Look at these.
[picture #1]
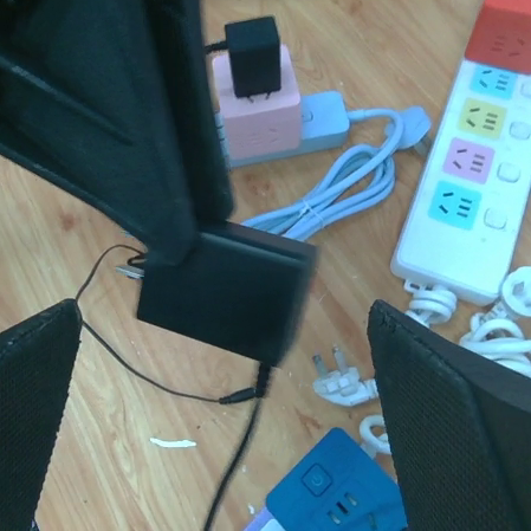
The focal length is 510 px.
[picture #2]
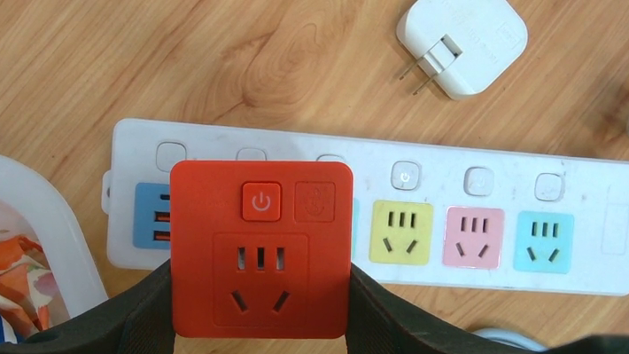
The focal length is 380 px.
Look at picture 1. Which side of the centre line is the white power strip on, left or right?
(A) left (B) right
B
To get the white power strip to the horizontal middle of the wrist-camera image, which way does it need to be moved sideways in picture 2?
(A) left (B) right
A
